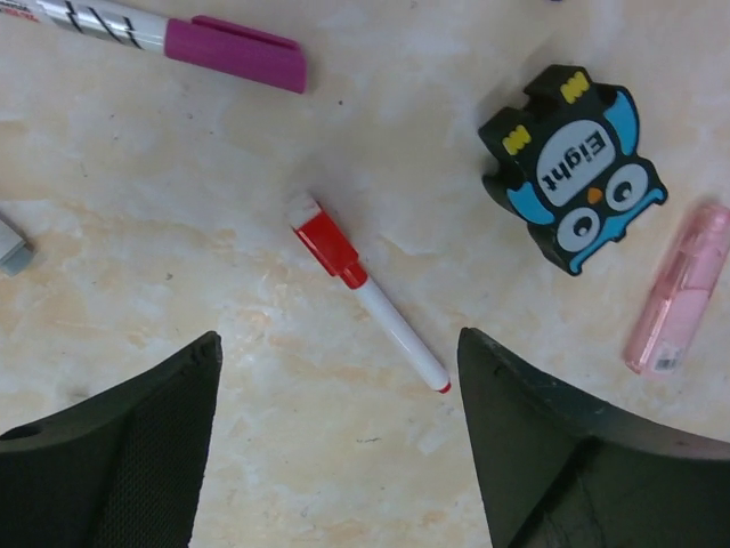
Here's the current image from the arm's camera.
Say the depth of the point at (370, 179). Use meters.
About 0.180 m.
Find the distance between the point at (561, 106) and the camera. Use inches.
6.6 in, roughly.
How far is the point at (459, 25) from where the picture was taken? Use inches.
The point at (459, 25) sits about 6.5 in away.
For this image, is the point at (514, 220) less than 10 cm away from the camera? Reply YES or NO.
NO
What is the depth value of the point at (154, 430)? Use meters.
The depth is 0.092 m.
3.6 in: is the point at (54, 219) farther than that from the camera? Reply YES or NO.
YES
